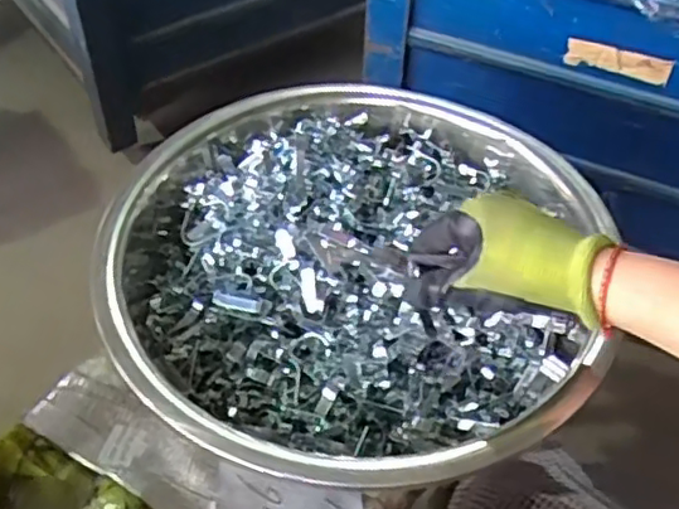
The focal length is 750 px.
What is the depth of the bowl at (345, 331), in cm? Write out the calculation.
Endpoints: (97, 240), (619, 240)
Real span ≈ 40.8 cm
Span in pixels = 619 − 97 = 522 px
Distance = focal length × real span / span in pixels = 750 × 40.8 / 522 = 58.6 cm
